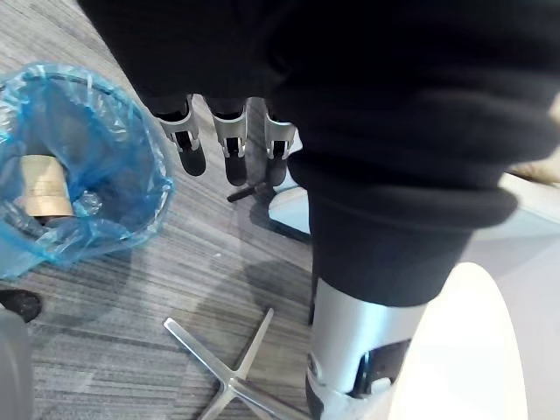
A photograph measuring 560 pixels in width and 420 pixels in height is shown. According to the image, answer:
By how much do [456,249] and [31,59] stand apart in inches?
30.62

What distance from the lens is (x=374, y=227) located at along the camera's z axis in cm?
6.2

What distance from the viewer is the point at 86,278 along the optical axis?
52.7 centimetres

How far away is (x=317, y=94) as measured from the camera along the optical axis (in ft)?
0.19

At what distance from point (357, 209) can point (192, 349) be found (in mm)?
676

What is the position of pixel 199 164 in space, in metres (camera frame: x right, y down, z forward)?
(-0.056, -0.035, 0.172)

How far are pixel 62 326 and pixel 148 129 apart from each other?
0.42 meters

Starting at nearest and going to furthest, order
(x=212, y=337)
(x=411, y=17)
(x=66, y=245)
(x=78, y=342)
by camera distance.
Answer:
(x=411, y=17)
(x=66, y=245)
(x=78, y=342)
(x=212, y=337)

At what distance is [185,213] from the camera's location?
0.67 meters

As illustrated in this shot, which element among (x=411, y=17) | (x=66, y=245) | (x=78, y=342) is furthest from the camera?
(x=78, y=342)

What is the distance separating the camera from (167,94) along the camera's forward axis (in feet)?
0.28

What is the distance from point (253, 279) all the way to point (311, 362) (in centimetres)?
71.7

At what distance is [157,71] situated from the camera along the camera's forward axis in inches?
2.93

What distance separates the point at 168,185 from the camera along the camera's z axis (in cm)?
38.8

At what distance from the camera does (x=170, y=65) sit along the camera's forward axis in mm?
71

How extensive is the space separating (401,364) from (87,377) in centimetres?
65.6

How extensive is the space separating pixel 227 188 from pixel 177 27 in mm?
719

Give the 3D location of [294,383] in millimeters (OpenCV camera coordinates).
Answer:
(26, 530, 854)

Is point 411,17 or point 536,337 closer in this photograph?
point 411,17

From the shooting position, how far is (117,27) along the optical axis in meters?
0.06

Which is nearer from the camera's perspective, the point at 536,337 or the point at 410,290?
the point at 410,290

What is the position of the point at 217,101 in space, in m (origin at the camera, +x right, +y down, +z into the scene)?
(-0.028, -0.047, 0.107)

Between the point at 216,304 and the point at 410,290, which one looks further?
the point at 216,304
